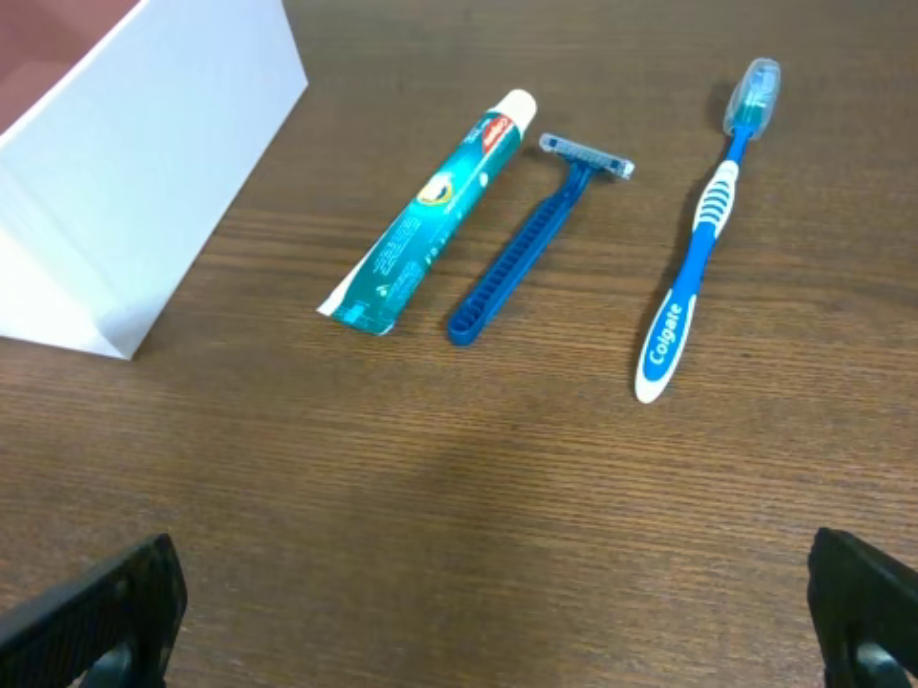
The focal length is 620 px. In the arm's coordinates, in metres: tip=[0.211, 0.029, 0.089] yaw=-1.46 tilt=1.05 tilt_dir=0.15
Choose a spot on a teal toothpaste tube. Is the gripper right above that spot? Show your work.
Teal toothpaste tube: at (368, 299)
Where the gripper would land: (503, 668)
Offset right in the picture ~ -0.052 m
Offset up in the picture ~ 0.130 m
Picture right, in the arm's axes = (cos(yaw), sin(yaw)) = (cos(-1.46), sin(-1.46)) = (0.111, -0.994)
Picture up, in the arm's axes = (-sin(yaw), cos(yaw)) = (0.994, 0.111)
Move = offset right * picture right + offset up * picture up = -0.052 * (0.111, -0.994) + 0.130 * (0.994, 0.111) = (0.123, 0.066) m
Target = tip + move = (0.211, 0.029) + (0.123, 0.066) = (0.334, 0.095) m
Distance to move = sqrt(0.123**2 + 0.066**2) = 0.140 m
Lined up (within 0.02 m)? 0.140 >= 0.02, so no
